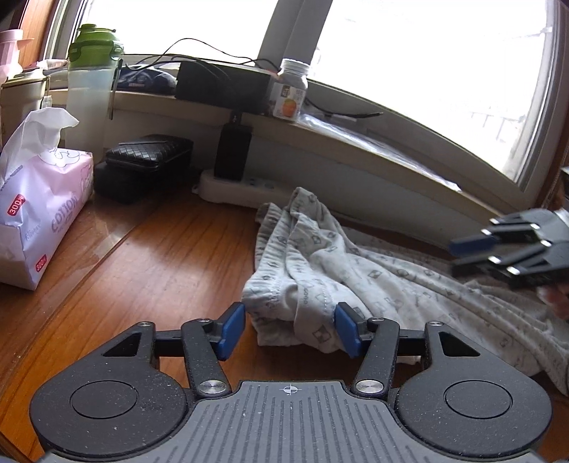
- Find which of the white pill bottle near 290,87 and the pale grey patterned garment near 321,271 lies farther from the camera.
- The white pill bottle
